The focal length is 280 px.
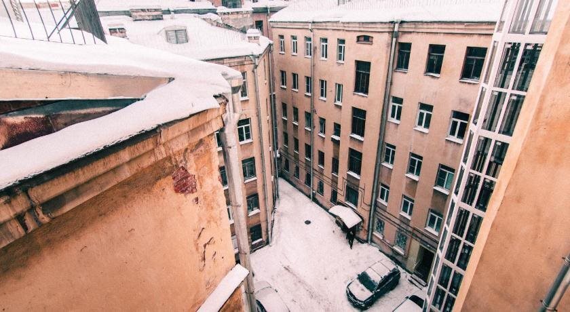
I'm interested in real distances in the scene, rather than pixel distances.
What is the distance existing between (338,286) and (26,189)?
56.9ft

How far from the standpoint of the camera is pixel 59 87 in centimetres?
232

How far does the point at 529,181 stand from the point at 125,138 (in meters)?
5.38

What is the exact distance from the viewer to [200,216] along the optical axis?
3.61 m

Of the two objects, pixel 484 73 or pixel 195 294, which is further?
pixel 484 73

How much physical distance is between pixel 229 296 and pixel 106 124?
9.92 ft

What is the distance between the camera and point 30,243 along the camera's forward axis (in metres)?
2.04

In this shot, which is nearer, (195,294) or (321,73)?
(195,294)

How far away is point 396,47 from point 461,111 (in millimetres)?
4428

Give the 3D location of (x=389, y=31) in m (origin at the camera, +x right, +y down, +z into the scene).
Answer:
(5.16, -6.13, 13.90)

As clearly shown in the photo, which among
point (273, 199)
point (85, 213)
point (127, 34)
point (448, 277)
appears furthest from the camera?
point (273, 199)

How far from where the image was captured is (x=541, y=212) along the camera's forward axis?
4.21m

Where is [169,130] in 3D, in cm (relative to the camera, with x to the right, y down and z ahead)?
(-112, -25, 274)

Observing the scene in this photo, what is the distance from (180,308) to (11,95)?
285 centimetres

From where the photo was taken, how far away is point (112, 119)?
2.41 m

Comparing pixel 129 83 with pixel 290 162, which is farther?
pixel 290 162

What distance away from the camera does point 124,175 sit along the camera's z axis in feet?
8.20

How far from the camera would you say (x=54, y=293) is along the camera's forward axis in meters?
2.25

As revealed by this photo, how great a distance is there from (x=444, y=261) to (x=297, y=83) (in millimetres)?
15582

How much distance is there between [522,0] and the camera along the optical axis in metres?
6.89

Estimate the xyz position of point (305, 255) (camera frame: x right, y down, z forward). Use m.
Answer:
(1.39, 6.68, 18.97)

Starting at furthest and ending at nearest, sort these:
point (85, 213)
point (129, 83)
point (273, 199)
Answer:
point (273, 199) → point (129, 83) → point (85, 213)

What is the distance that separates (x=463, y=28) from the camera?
37.3 feet
